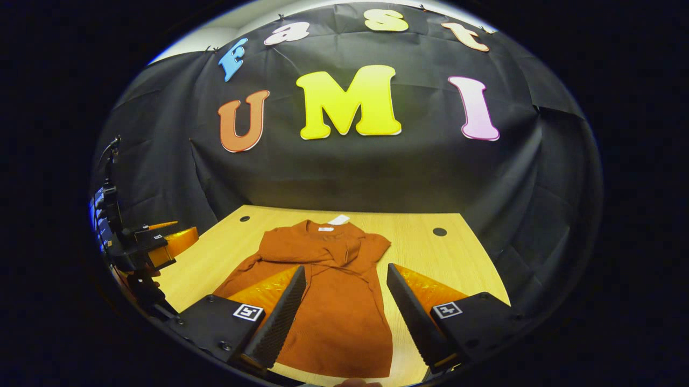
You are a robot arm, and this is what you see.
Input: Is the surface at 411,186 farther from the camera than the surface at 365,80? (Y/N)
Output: Y.
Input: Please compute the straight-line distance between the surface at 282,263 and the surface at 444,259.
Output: 18.8 inches.
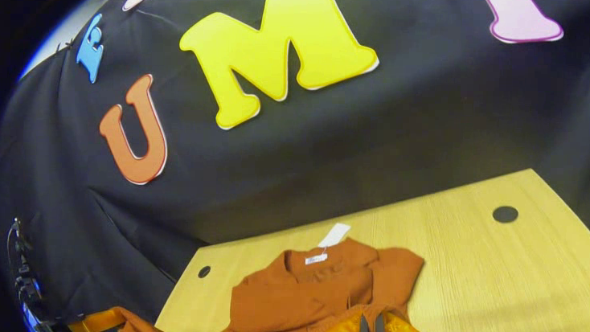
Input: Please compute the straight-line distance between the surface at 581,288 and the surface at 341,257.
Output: 18.5 inches.
